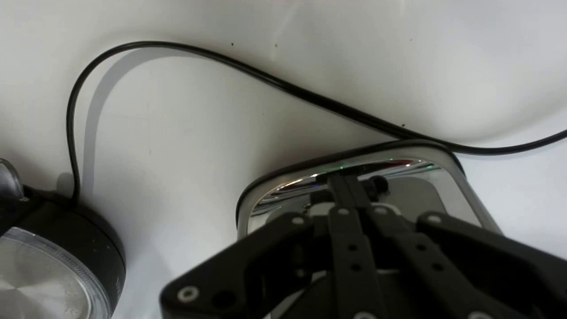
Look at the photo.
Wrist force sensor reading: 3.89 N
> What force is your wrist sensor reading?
My wrist force sensor is reading 3.89 N.
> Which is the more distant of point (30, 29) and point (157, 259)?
Point (157, 259).
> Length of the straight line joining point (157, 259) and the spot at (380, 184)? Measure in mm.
232mm.
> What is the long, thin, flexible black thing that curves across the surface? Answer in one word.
Cord
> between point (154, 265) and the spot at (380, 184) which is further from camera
Point (154, 265).
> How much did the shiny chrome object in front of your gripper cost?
I can't tell its price from the photo.
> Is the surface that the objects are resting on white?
Yes, the surface is white.
